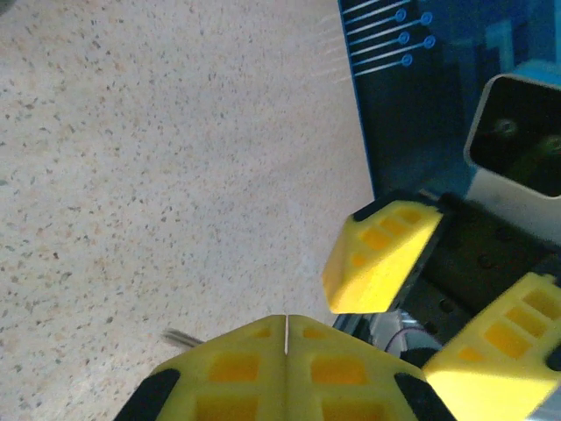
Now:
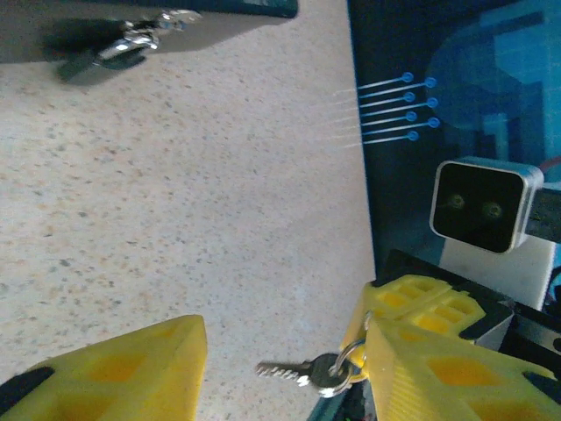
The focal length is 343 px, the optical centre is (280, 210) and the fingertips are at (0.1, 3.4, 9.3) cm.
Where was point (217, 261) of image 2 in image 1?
[187, 218]
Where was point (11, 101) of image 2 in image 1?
out of view
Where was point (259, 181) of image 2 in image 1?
[228, 127]
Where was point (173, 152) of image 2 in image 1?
[113, 100]
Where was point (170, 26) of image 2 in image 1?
out of view
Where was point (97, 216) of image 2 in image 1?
[23, 183]
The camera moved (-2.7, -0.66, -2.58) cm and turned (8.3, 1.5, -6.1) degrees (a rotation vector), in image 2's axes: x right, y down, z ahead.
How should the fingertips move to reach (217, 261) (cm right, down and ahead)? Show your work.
Same point in image 1: (187, 218)
Lens distortion: small
Without the rotation = (187, 218) rotated by (-8.3, -1.5, 6.1) degrees = (173, 258)
Shift in x = 173 - 217 = -44 px
Pixels from centre = 173 - 280 = -107 px
Depth = (focal length * move right - pixels from centre * move ahead) / shift = (343 * (-2.7) - (-107) * (-2.58)) / (-44) = (-926.1 - 276.06) / (-44) = -1202.16 / (-44) = 27.3 cm
Right of the camera = (x - centre x) * depth / focal length = (217 - 280) * 27.3 / 343 = -5.0 cm
Down from the camera = (y - centre y) * depth / focal length = (261 - 210) * 27.3 / 343 = 4.1 cm
From the fingertips = (right, down, depth) - fingertips = (-5.0, 4.1, 27.3) - (0.1, 3.4, 9.3) = (-5.1, 0.7, 18.0) cm
Between the fingers? no
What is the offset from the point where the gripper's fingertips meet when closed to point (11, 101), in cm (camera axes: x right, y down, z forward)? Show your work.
Same point in image 1: out of view, so can't triangulate
Depth ≈ 15.4 cm
Right of the camera ≈ -12.3 cm
Down from the camera ≈ -5.0 cm
From the fingertips = (right, down, depth) - fingertips = (-12.3, -5.0, 15.4) - (0.1, 3.4, 9.3) = (-12.4, -8.4, 6.1) cm
Between the fingers? no
